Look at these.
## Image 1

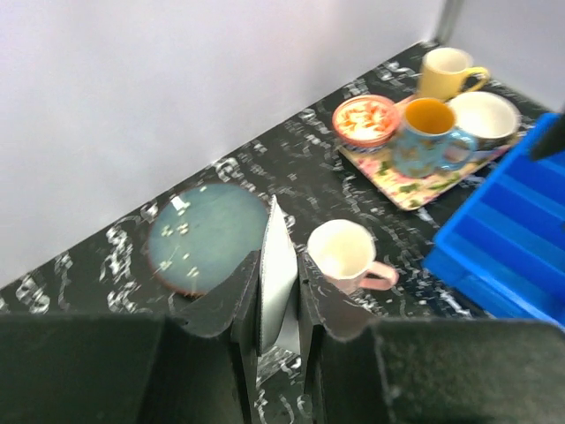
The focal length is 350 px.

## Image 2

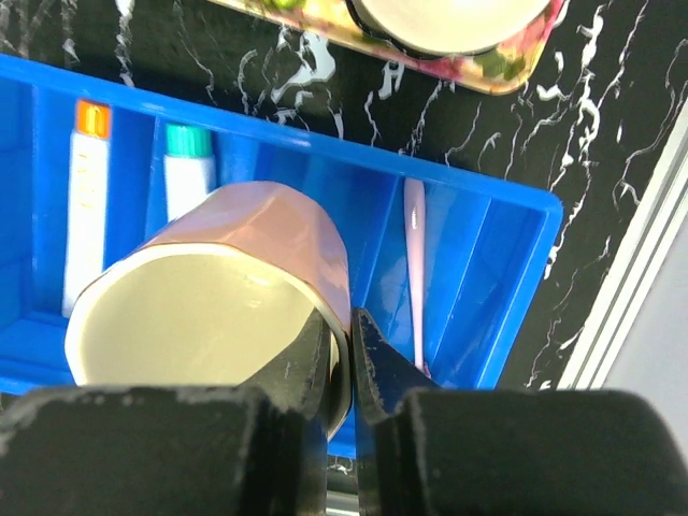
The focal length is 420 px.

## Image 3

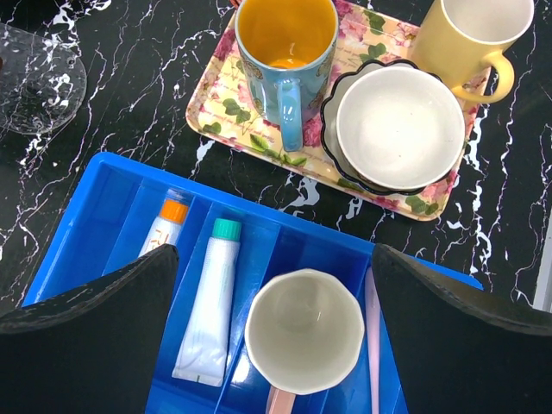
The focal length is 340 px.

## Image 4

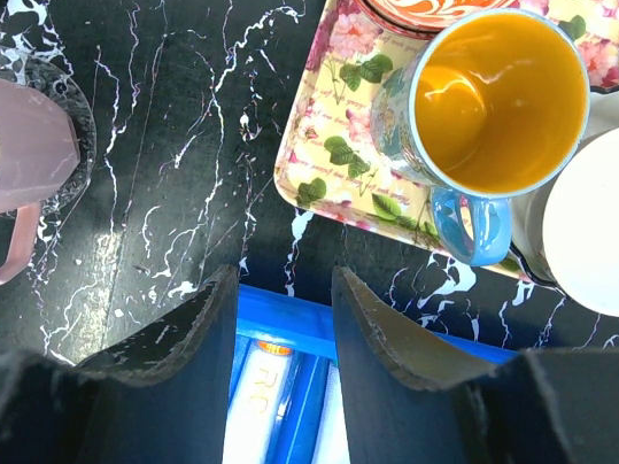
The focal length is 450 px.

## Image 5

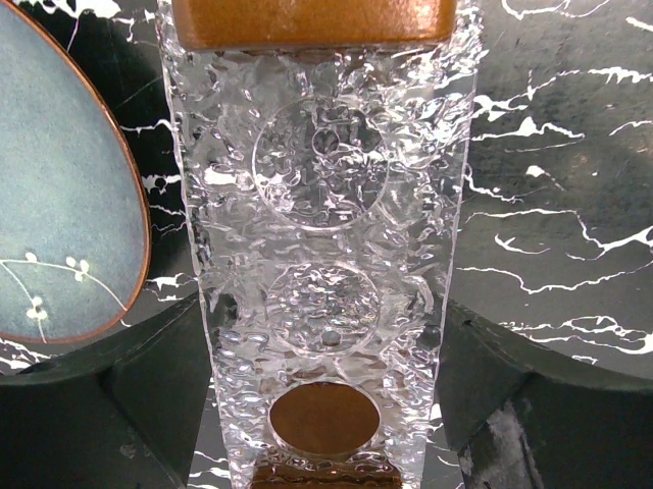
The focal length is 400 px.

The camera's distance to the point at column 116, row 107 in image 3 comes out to 38.9 centimetres.
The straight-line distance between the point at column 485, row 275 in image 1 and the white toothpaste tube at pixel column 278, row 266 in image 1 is 42.0 centimetres.
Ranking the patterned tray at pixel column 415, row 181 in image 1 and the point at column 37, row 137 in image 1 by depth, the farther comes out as the patterned tray at pixel column 415, row 181 in image 1.
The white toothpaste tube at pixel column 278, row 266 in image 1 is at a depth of 11.6 centimetres.
